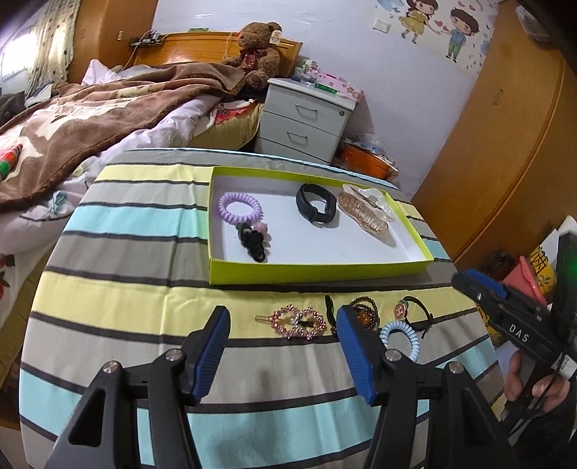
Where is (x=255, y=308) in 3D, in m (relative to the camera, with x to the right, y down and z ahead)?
(-0.028, 0.062, 0.183)

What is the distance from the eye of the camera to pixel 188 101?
636 mm

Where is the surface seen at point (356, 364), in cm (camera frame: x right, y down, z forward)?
(2.8, 5.2, 7.9)

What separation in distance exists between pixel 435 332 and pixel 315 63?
147.5 centimetres

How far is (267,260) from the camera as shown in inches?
8.68

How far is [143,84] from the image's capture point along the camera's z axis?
0.794 m

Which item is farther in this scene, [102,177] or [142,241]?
[102,177]

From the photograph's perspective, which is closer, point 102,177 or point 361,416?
point 361,416

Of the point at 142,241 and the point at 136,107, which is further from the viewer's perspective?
the point at 136,107

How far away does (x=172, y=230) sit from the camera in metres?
0.215

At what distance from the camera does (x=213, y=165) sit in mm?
324

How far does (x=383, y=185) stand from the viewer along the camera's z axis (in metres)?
0.464

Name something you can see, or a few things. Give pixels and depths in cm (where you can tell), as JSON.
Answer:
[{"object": "brown blanket", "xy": [100, 118]}, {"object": "pink bead", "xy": [260, 229], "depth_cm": 23.3}, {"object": "pink rhinestone clip", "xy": [297, 322], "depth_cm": 18.0}, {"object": "purple coil hair tie", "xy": [240, 207]}, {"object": "black band", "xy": [316, 205]}, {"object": "round charm", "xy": [401, 311], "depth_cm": 21.7}]

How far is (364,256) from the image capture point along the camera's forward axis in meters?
0.270

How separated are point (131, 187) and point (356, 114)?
53.59 inches

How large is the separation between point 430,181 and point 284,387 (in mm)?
1424

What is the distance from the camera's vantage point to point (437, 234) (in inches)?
35.43

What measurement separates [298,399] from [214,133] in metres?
0.862
